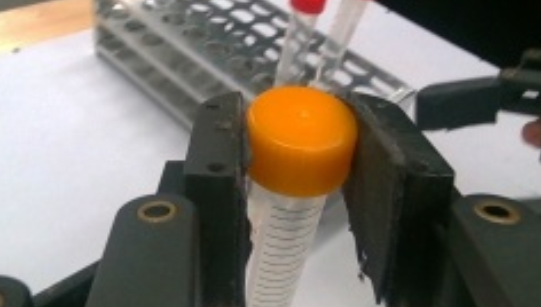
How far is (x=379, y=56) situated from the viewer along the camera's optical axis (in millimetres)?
517

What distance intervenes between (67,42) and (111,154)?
15.1 cm

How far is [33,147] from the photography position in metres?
0.338

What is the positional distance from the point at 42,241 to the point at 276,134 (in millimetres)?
240

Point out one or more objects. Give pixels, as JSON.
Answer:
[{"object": "clear graduated tube", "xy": [296, 147]}]

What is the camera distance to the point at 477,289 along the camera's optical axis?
6.5 centimetres

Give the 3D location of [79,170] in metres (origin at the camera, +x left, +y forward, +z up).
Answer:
(0.130, 0.332, -0.012)

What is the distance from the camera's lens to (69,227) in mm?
298

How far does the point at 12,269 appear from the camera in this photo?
27.1 centimetres

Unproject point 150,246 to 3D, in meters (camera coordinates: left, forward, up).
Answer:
(0.015, 0.063, -0.012)

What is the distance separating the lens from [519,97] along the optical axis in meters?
0.239

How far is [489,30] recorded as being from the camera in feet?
3.723

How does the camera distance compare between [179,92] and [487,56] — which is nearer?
[179,92]

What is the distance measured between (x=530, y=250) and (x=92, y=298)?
5.3cm

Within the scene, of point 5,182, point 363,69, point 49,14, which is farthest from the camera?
point 49,14

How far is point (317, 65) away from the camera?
0.342m

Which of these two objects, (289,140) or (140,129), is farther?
(140,129)

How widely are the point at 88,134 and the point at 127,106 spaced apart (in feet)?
0.140
